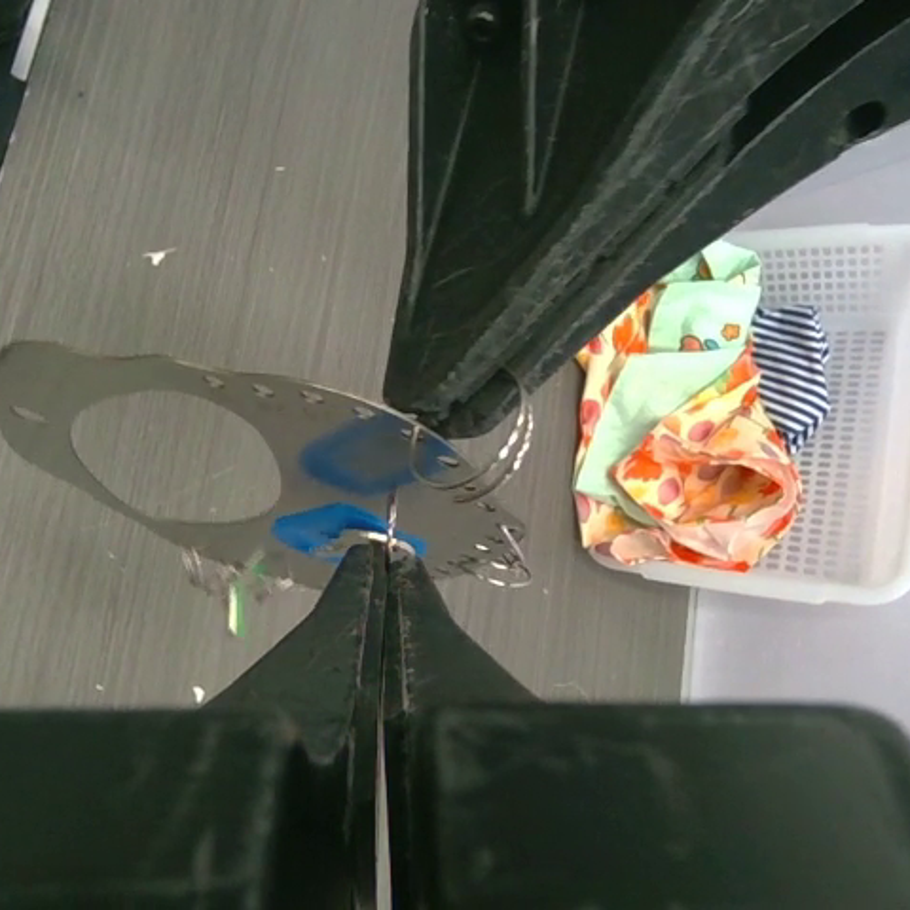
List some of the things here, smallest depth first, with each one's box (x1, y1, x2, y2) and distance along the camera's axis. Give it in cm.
- orange patterned cloth: [574, 292, 802, 573]; 72.3 cm
- striped cloth: [751, 305, 830, 455]; 76.7 cm

